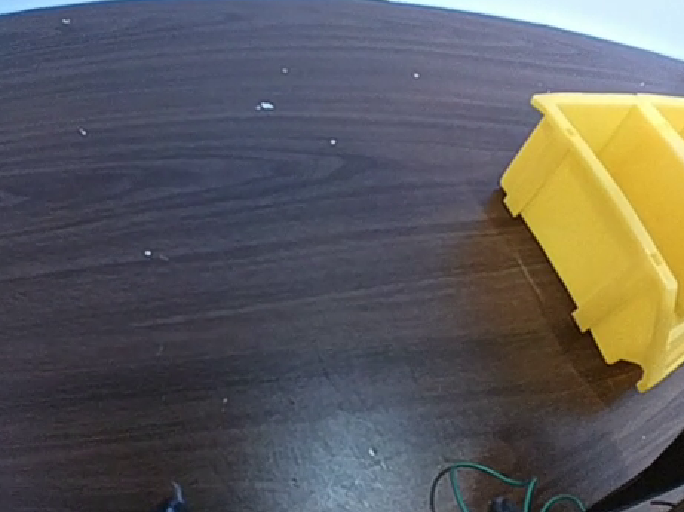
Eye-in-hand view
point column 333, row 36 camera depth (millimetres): 410
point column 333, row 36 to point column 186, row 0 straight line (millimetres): 142
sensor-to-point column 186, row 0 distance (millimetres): 406
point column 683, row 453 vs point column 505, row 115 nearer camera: point column 683, row 453
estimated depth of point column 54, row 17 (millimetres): 363
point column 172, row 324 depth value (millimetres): 234
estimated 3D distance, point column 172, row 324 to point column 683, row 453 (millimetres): 234
